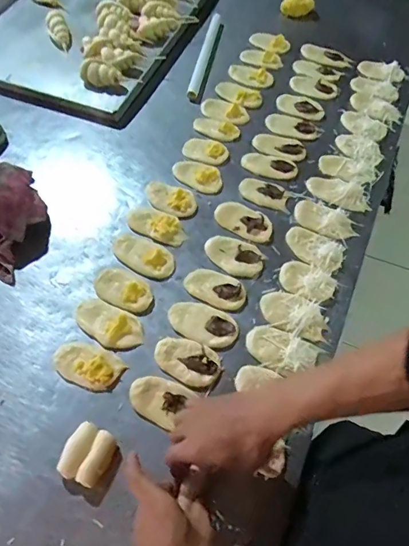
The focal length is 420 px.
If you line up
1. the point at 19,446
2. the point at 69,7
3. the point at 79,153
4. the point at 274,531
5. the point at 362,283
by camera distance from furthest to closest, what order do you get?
the point at 362,283 → the point at 69,7 → the point at 79,153 → the point at 19,446 → the point at 274,531

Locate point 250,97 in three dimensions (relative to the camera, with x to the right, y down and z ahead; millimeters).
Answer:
(93, -355, 842)

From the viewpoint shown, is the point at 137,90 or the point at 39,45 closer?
the point at 137,90

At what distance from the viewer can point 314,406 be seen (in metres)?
0.398

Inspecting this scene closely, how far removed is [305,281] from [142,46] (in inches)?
25.68

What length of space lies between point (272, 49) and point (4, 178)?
63.8 centimetres

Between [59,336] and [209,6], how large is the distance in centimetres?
92.3

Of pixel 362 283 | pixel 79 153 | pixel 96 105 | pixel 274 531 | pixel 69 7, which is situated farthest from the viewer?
pixel 362 283

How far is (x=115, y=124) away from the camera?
81.0 cm

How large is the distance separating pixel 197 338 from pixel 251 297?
0.103 meters

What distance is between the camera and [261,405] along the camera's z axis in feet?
1.357

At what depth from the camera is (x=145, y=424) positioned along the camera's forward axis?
52.6cm

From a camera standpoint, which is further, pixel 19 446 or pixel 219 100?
pixel 219 100

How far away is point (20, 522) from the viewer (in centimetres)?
47.1

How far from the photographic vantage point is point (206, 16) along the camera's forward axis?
41.02 inches

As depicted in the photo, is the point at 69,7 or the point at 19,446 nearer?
the point at 19,446

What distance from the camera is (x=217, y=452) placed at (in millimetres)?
405

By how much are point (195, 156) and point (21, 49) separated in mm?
486

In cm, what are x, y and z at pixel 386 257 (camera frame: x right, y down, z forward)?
(72.4, -6.2, 165.5)

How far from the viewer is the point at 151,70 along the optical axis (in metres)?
0.840

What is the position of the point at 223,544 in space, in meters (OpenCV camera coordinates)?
(0.021, 0.301, 0.463)

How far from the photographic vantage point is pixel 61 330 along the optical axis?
23.51 inches

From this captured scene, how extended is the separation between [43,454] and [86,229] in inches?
13.25
